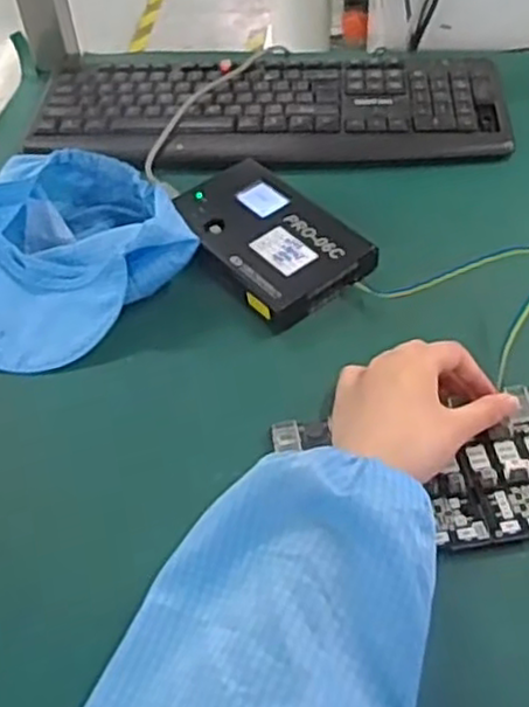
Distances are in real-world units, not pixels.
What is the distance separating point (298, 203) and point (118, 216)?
5.97 inches

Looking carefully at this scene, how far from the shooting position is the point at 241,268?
1.946 ft

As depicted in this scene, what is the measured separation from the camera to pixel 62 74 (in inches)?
30.81

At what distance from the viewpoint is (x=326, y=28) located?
195.4cm

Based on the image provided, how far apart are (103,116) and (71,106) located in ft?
0.119

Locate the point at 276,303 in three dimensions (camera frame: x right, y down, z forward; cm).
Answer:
(0.8, -3.8, 57.4)

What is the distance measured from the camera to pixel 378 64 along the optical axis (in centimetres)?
75.8

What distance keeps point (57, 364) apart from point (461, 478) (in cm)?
28.2

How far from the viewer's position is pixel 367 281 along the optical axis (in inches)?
23.86

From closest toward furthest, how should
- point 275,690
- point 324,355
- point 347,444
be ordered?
point 275,690, point 347,444, point 324,355

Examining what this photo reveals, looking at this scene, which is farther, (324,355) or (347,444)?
(324,355)

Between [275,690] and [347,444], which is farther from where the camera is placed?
[347,444]

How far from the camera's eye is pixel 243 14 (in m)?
2.378

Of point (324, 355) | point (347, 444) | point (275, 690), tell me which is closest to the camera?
point (275, 690)

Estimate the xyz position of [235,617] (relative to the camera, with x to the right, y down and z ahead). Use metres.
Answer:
(-0.014, 0.123, 0.410)

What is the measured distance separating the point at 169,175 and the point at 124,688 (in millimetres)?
417

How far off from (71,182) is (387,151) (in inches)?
10.72

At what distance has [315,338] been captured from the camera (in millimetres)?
588

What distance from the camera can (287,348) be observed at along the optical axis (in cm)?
58.5

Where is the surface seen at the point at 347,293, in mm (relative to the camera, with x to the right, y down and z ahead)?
(62, -46, 601)

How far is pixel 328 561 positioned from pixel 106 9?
7.919 feet

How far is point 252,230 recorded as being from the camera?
62.2 cm
